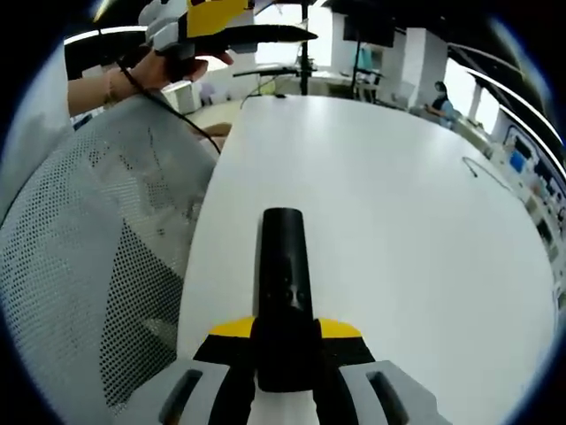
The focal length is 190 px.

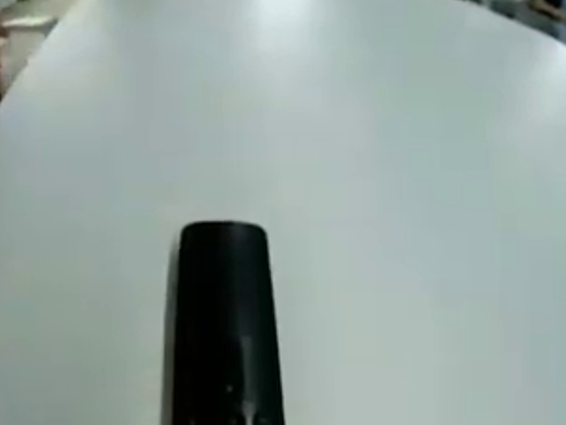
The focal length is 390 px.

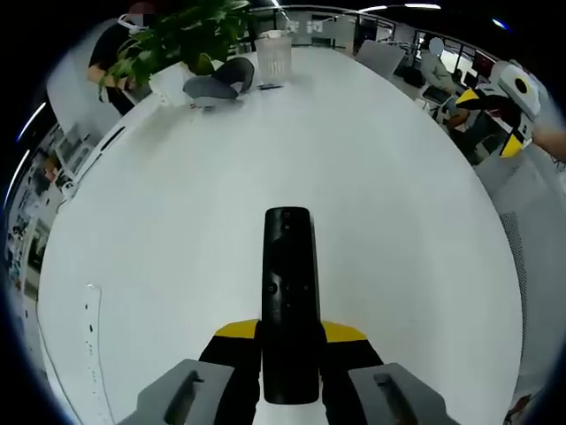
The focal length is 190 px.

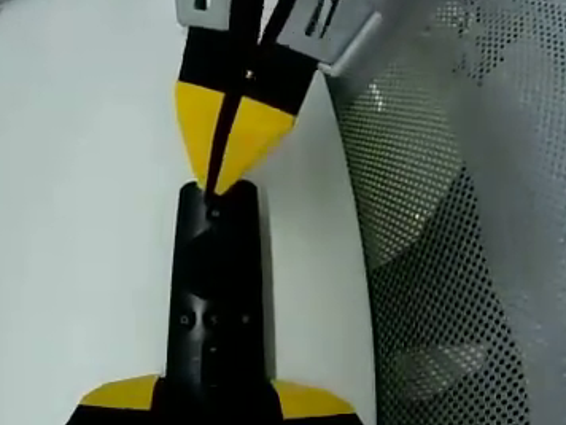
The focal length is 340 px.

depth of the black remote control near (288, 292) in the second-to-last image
0.111 m
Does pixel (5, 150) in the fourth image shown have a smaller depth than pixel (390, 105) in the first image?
yes
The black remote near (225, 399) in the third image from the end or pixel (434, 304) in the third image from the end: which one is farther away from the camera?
pixel (434, 304) in the third image from the end
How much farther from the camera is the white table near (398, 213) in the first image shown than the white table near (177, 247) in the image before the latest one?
0.038 m
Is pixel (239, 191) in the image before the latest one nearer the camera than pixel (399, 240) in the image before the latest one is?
no
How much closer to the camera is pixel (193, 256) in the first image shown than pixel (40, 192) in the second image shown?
0.026 m
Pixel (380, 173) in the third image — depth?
0.189 m
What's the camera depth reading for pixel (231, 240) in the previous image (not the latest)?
0.156 m
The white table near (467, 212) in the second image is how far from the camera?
0.215 m
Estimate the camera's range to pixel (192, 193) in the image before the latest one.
0.185 m
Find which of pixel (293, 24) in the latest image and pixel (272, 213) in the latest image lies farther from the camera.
pixel (272, 213) in the latest image
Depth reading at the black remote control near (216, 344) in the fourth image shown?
0.111 m
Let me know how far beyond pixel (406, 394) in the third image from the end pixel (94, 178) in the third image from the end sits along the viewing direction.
0.055 m
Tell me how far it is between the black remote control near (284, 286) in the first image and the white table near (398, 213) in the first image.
0.167 m
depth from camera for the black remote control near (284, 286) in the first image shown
0.112 m
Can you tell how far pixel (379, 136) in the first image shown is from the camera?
0.340 m
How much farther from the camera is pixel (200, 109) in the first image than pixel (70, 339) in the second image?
2.915 m
